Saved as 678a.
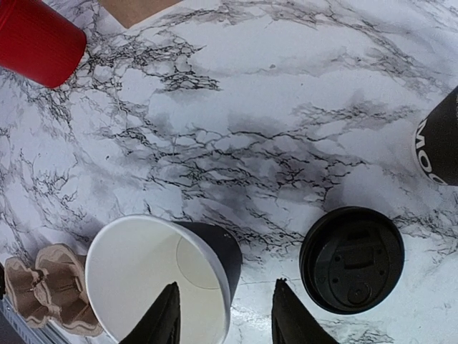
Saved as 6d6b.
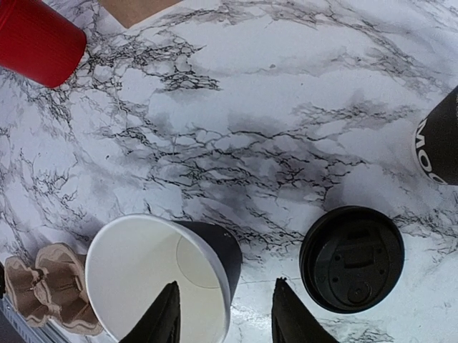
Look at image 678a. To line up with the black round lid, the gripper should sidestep right.
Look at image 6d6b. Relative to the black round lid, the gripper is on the left.
